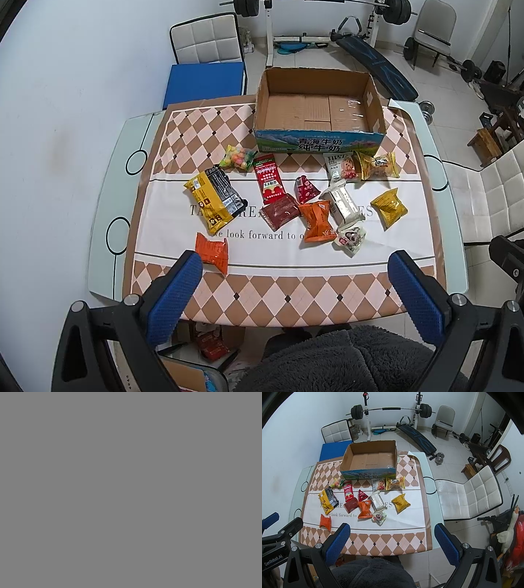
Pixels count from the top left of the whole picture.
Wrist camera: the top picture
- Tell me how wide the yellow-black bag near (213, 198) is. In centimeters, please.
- around 9.9 centimeters
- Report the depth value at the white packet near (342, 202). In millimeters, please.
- around 535 millimeters
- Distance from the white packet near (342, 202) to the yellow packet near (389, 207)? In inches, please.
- around 4.8 inches
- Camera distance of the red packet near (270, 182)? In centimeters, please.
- around 58.4 centimeters
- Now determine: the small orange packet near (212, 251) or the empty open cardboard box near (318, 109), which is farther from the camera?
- the empty open cardboard box
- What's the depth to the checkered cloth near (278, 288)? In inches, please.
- around 18.8 inches
